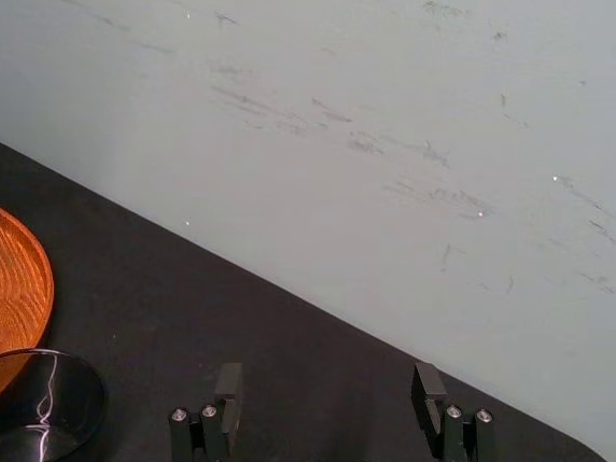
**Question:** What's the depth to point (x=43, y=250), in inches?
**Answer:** 13.1

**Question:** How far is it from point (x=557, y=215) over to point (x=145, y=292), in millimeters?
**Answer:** 349

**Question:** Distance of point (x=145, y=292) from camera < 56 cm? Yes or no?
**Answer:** Yes

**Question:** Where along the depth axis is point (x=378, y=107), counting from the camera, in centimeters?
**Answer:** 36.3

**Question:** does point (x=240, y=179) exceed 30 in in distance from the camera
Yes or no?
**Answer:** No

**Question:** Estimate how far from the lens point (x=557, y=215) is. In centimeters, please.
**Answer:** 34.5

